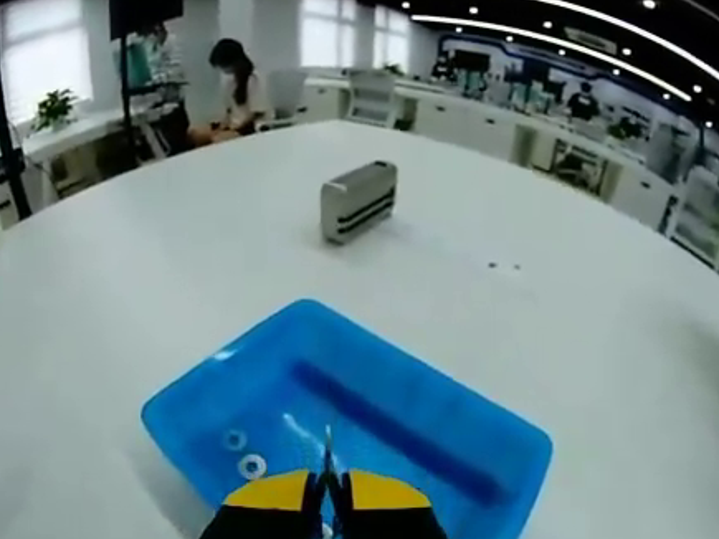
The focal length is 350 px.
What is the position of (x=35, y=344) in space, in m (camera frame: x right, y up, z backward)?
(-0.286, -0.059, -0.206)

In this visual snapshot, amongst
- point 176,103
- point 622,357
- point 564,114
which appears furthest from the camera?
point 564,114

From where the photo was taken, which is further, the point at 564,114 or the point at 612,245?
the point at 564,114

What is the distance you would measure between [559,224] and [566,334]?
30.4 cm

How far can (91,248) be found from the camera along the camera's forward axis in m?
0.341

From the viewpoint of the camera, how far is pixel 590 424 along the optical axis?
20.4 centimetres

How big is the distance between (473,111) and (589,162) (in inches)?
99.19

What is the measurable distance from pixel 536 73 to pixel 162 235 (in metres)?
5.646

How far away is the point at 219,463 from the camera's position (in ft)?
0.527

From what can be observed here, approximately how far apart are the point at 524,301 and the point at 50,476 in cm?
42.0

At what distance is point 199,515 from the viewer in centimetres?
13.5

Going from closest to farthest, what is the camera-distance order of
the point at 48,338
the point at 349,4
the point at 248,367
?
the point at 248,367
the point at 48,338
the point at 349,4

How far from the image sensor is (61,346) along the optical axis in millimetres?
212

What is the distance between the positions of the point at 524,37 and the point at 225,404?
6.219 meters

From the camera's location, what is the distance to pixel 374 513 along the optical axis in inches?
2.78

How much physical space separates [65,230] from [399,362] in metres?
0.507

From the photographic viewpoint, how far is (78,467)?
0.445 ft

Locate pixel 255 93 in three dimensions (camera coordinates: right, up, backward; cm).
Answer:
(-61.9, 112.1, -192.9)

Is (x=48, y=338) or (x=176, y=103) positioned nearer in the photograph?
(x=48, y=338)

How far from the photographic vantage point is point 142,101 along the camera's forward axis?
1.820 meters

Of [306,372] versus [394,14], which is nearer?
[306,372]

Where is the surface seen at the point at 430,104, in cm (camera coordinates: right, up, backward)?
(55.6, 125.1, -241.5)

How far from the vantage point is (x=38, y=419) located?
152 mm
